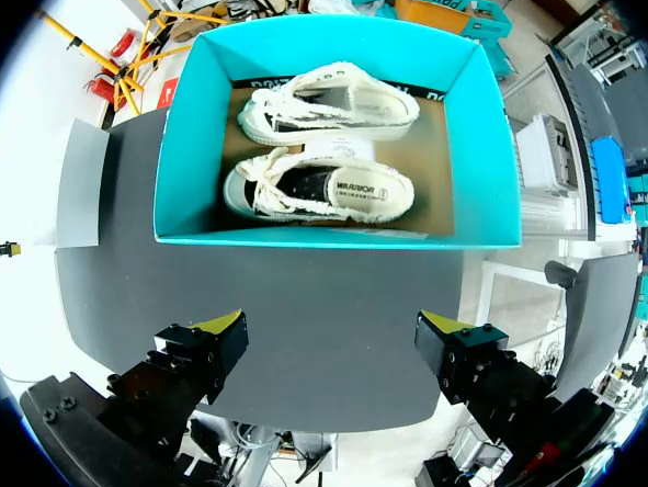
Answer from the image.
Q: Need the farther of the spot at pixel <370, 414> and the spot at pixel <242, 210> from the camera.
A: Depth comparison of the spot at pixel <370, 414> and the spot at pixel <242, 210>: the farther is the spot at pixel <370, 414>.
Q: When you look at this picture and think about how far things are from the camera, which would you say is nearer, the spot at pixel <429, 294> or the spot at pixel <270, 112>?
A: Of the spot at pixel <429, 294> and the spot at pixel <270, 112>, the shallower in depth is the spot at pixel <270, 112>.
Q: How distant is the spot at pixel <377, 338> from the spot at pixel <370, 414>? Roughly is fine.
A: The spot at pixel <370, 414> and the spot at pixel <377, 338> sit about 0.18 meters from each other.
Q: What's the difference between how far the spot at pixel <444, 274> is and how far the spot at pixel <503, 106> is from the camera? Roughly is fine.
A: The distance from the camera to the spot at pixel <444, 274> minus the distance to the spot at pixel <503, 106> comes out to 0.17 meters.
Q: What's the distance to the spot at pixel <377, 338> from the camera position? Roughly is fine.
A: From where the picture was taken, the spot at pixel <377, 338> is about 0.35 meters away.
Q: The spot at pixel <444, 274> to the spot at pixel <270, 112>, how far? Roughly is fine.
A: The spot at pixel <270, 112> lies at a distance from the spot at pixel <444, 274> of about 0.37 meters.
